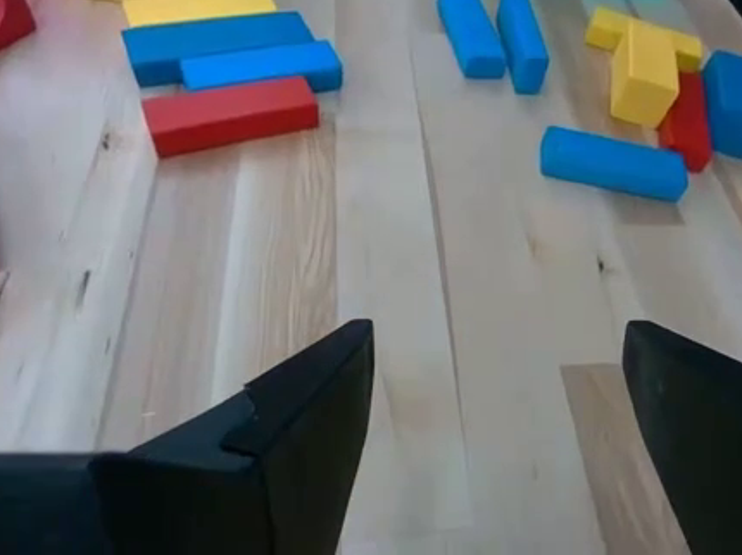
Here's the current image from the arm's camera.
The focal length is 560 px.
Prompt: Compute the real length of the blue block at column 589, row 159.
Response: about 3.1 inches

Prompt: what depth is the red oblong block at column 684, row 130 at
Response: about 12.3 inches

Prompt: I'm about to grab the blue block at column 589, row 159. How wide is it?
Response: about 1.0 inches

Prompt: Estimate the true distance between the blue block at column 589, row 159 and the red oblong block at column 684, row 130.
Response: about 2.8 inches

